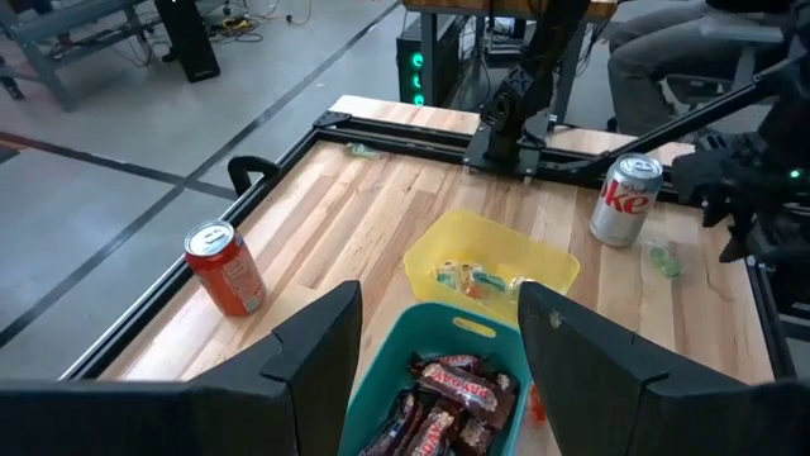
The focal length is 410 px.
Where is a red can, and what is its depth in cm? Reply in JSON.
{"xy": [220, 261], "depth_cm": 45.8}
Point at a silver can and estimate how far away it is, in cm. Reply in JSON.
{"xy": [634, 177], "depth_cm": 50.9}
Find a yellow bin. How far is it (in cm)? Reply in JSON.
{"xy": [465, 238], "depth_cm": 57.5}
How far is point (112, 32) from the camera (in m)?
3.253
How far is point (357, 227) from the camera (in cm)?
64.6
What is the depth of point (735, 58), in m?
1.562
